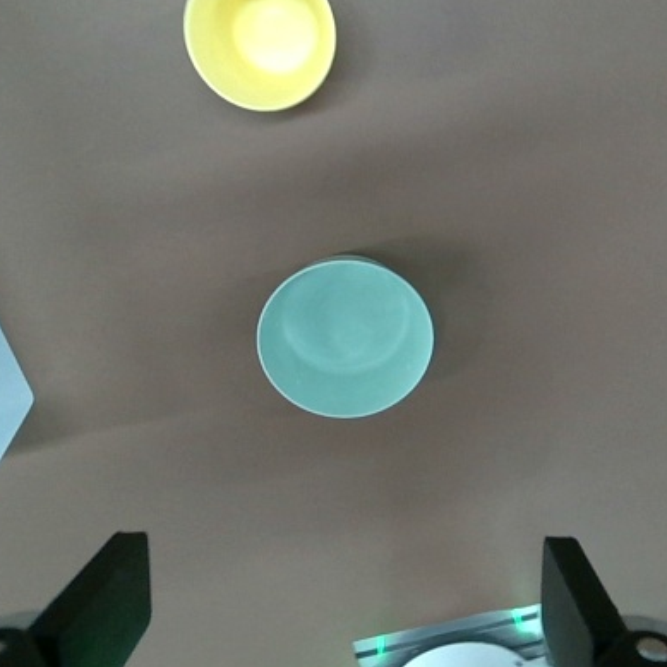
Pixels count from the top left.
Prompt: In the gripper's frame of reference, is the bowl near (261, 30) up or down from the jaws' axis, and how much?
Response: 20.2 cm up

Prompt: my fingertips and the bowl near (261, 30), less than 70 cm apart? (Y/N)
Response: Y

